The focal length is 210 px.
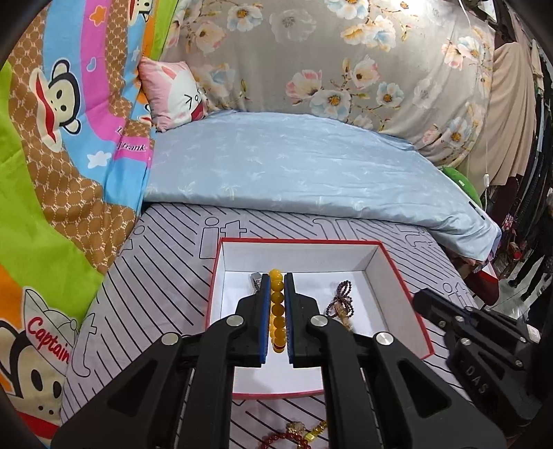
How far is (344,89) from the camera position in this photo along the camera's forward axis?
90.4cm

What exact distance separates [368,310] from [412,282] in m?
0.117

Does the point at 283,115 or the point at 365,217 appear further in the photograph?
the point at 283,115

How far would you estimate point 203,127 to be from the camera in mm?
760

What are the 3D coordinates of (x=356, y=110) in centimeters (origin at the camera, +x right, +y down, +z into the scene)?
(44.0, -62.8, 99.1)

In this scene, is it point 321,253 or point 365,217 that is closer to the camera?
point 321,253

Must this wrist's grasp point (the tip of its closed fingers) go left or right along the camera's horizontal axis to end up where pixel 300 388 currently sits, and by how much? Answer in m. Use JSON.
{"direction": "right", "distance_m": 0.026}

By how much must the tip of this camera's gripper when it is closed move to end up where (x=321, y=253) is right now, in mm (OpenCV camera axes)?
(63, 6, 157)

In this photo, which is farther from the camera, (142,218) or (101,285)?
(142,218)

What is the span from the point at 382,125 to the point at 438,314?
122.9cm

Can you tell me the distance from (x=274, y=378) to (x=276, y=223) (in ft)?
0.893

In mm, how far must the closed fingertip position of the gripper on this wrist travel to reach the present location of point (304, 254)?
160

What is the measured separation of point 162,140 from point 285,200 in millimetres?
512

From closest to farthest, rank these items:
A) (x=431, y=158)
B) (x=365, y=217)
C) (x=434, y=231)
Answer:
(x=365, y=217) → (x=434, y=231) → (x=431, y=158)

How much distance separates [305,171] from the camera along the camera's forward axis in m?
0.520

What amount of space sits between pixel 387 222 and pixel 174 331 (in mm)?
468

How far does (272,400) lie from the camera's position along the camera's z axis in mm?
164

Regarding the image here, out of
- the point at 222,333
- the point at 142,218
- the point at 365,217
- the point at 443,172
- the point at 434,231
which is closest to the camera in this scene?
the point at 222,333

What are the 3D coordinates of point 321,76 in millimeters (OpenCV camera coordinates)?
(226, -740, 864)

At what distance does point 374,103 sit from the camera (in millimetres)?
939

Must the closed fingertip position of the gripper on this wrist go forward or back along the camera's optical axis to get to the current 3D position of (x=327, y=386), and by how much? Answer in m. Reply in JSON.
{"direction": "back", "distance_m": 0.083}

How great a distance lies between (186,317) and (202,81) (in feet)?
3.593

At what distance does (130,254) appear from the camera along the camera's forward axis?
11.24 inches

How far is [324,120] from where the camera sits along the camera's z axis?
100.5 cm

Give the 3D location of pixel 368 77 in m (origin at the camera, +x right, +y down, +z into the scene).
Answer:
(0.476, -0.760, 0.831)

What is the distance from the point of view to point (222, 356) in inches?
2.17

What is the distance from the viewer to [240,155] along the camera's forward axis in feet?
1.809
